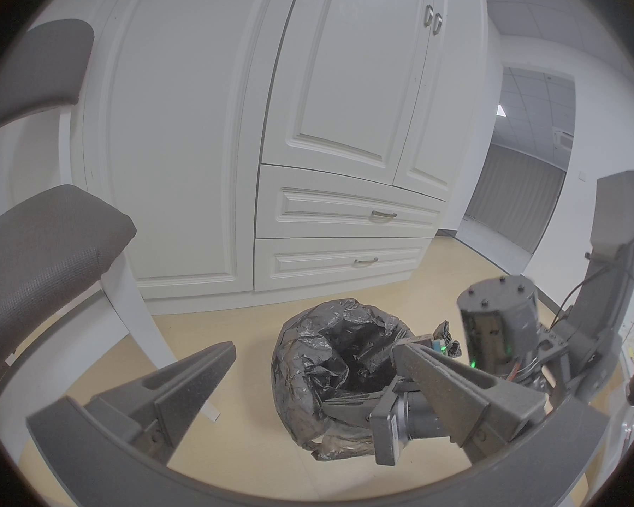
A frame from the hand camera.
1. Estimate the camera's range to the surface at column 369, row 184. Roughly is fine. Reply in plain English.
Its depth is about 50 centimeters.
2. Estimate the camera's range to the surface at column 363, row 357. Roughly is fine. Reply in plain English.
Its depth is about 32 centimeters.
3. Estimate the camera's range to the surface at column 441, row 272. Roughly is fine. Reply in plain English.
Its depth is about 110 centimeters.
4. Estimate the camera's range to the surface at column 169, row 138. Roughly is fine. Reply in plain English.
Its depth is about 26 centimeters.
